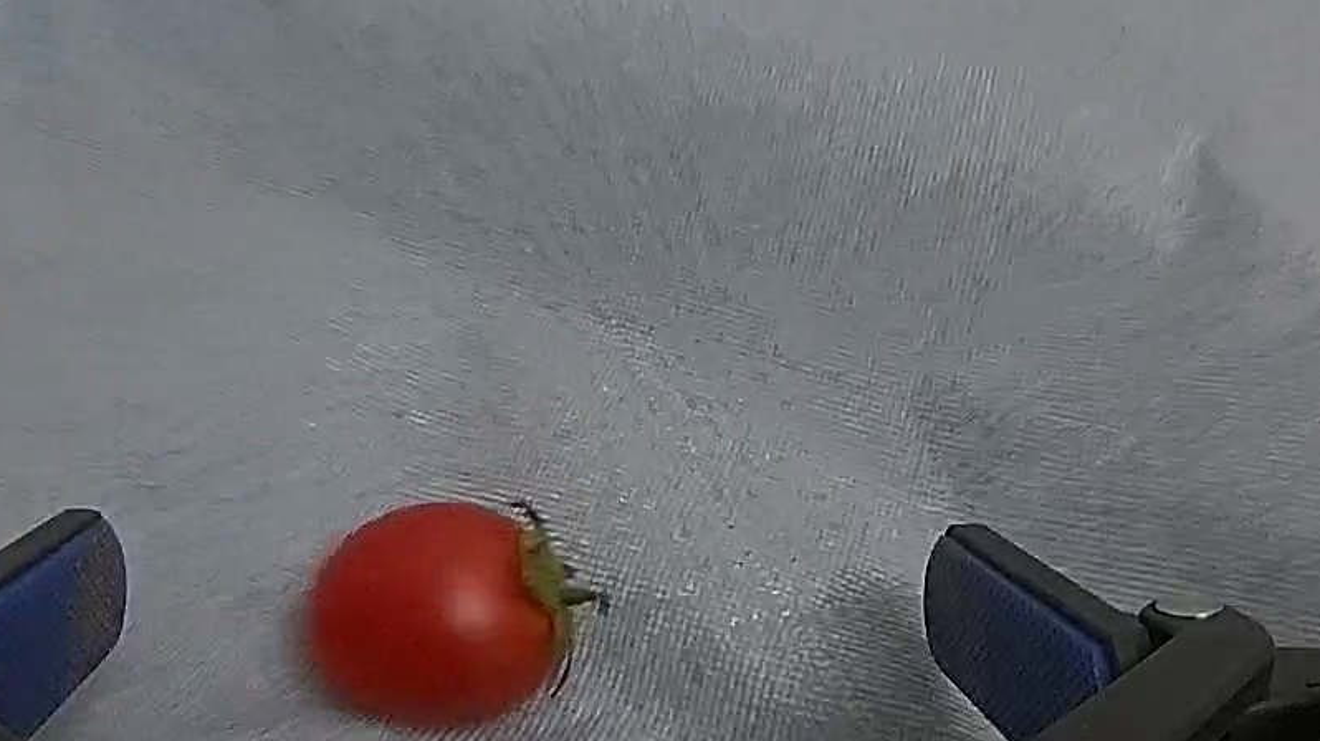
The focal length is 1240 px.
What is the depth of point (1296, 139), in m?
0.23
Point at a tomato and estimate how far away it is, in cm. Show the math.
Position in the image: (440, 616)
Edges: (334, 692), (549, 537)
Size in the image = sqrt((549 - 334)^2 + (692 - 537)^2) = 265 px
Actual size: about 3.3 cm
Distance from the camera = focal length * actual size / size in the image = 1240 * 3.3 / 265 = 15.4 cm
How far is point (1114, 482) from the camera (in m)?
0.16
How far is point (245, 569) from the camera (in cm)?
15.9
